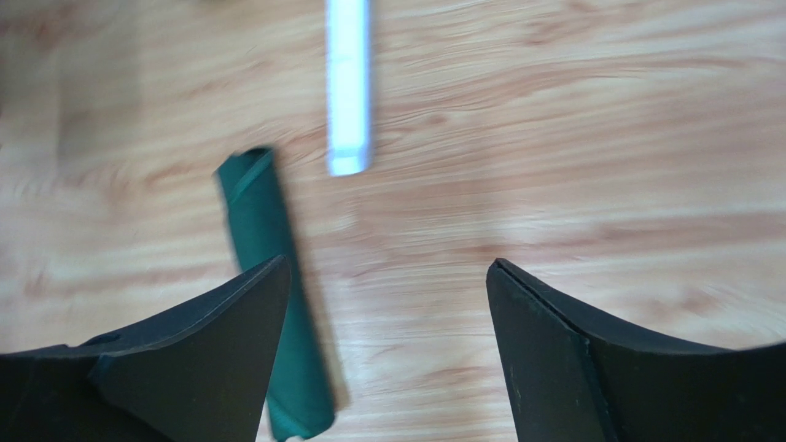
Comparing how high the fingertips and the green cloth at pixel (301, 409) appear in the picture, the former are higher.
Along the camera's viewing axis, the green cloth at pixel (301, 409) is 32 centimeters out.
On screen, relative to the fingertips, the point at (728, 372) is lower.
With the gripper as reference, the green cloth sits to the left.
